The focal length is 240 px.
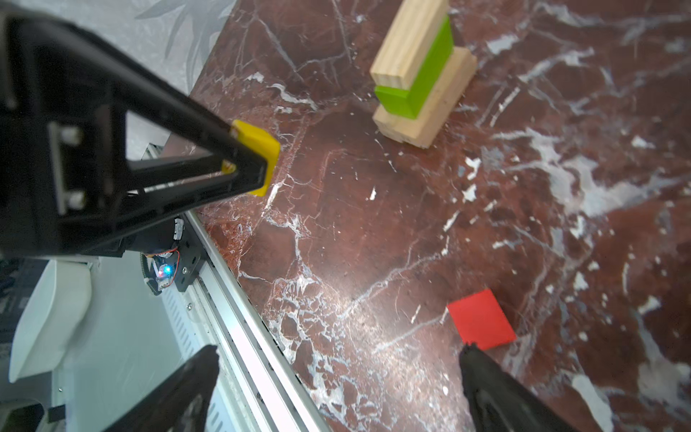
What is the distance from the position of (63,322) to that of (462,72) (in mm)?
859

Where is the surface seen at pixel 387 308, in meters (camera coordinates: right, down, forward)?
(0.044, 0.073, 0.208)

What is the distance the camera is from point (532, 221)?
169 millimetres

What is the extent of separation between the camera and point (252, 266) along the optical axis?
1.020 feet

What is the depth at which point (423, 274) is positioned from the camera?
19.9cm

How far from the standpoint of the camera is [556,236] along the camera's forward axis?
0.160 metres

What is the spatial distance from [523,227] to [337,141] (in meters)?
0.192

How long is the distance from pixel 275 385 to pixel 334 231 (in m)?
0.161

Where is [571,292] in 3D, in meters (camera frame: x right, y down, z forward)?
(0.146, 0.043, 0.151)

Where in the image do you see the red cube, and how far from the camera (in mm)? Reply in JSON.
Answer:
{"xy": [481, 319], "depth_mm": 160}

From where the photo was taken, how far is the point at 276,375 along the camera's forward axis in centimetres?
25.5

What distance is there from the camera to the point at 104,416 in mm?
420

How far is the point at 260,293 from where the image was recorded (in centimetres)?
29.3

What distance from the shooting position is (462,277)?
184 millimetres

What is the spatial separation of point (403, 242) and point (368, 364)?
0.101 m

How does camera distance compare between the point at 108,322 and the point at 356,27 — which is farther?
the point at 108,322

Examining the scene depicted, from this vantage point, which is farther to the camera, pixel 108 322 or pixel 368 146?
pixel 108 322

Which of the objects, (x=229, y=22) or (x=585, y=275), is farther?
(x=229, y=22)
